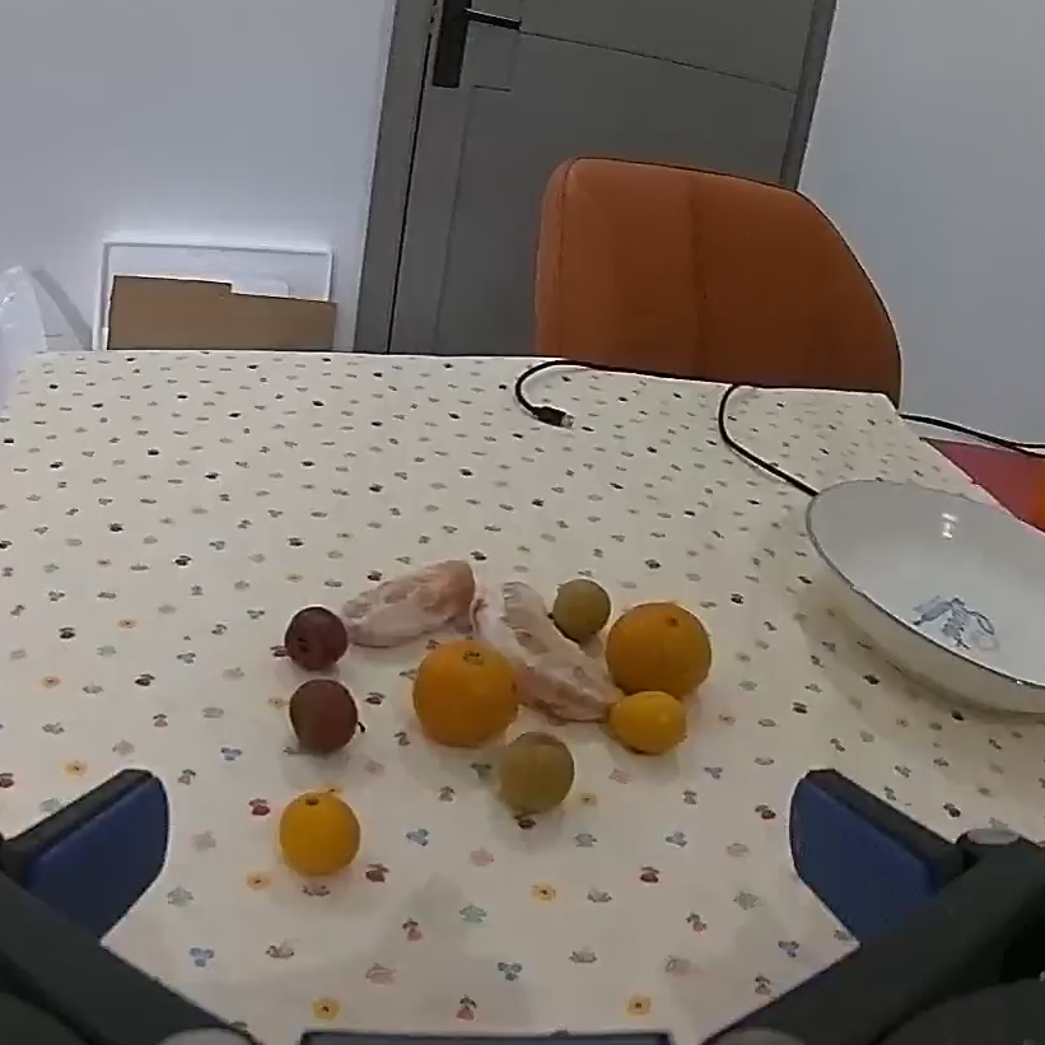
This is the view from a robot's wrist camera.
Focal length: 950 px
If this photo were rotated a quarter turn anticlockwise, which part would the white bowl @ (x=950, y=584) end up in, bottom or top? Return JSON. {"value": "top"}
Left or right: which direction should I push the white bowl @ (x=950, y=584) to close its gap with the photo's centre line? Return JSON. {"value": "left"}
